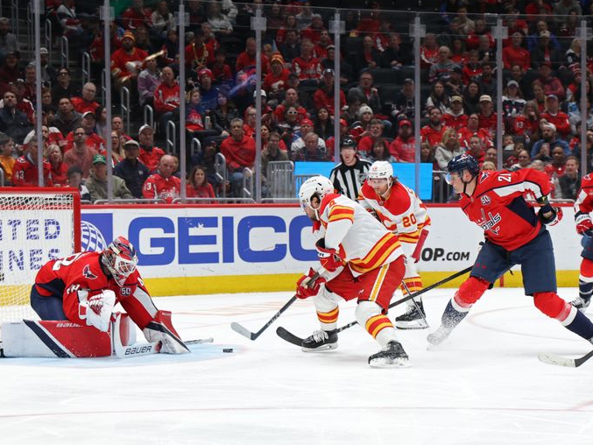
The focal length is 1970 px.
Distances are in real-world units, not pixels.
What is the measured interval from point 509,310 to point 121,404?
8.13 meters

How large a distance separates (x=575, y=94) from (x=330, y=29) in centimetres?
280

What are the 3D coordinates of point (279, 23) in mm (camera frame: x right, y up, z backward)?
(-159, 1906, -18795)

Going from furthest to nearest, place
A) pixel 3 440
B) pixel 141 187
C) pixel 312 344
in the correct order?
1. pixel 141 187
2. pixel 312 344
3. pixel 3 440

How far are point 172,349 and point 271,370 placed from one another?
1.11 m

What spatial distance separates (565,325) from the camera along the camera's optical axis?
10326 millimetres

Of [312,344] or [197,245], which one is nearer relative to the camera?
[312,344]

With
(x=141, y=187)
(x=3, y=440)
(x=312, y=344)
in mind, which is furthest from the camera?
(x=141, y=187)

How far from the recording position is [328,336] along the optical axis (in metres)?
11.2

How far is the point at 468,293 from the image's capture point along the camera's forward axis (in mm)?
11103

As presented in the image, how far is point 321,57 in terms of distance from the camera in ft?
62.4

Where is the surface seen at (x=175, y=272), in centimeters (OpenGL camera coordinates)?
(-113, -47, -1832)

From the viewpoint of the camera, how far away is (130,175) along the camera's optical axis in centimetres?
1753

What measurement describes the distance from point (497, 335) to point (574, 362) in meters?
2.92

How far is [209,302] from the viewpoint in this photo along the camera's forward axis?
17104 millimetres

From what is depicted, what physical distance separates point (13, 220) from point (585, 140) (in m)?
8.92

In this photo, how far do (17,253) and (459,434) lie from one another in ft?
21.0

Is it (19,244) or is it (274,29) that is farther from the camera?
(274,29)

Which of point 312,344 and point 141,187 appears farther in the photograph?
point 141,187

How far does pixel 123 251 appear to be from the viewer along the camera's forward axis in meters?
10.1

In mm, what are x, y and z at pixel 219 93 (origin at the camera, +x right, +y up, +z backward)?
(-713, 1195, -18181)

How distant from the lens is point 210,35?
59.4 ft

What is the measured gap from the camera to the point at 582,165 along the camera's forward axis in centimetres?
2007
